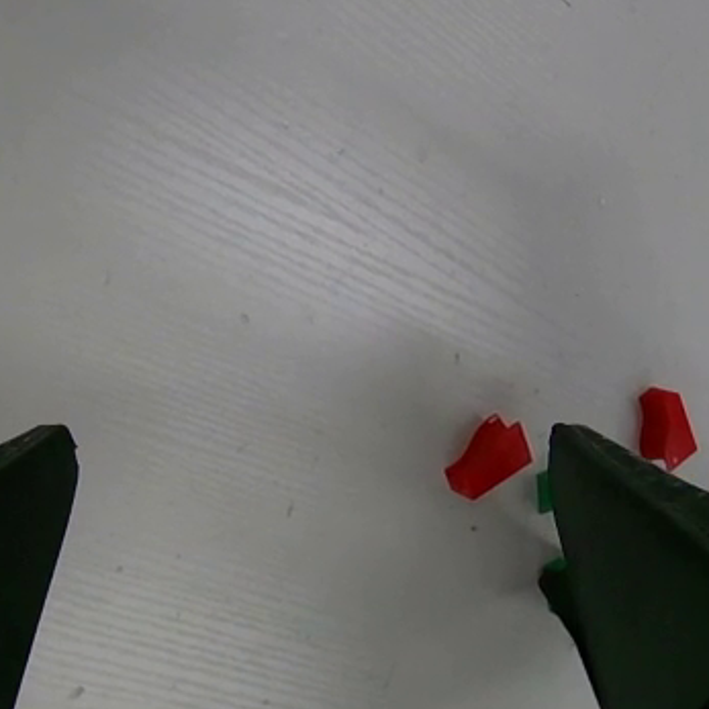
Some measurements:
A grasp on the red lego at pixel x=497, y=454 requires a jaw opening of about 2.1 cm.
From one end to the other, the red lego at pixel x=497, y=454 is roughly 3.6 cm.
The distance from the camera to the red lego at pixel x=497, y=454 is 31.5 cm.
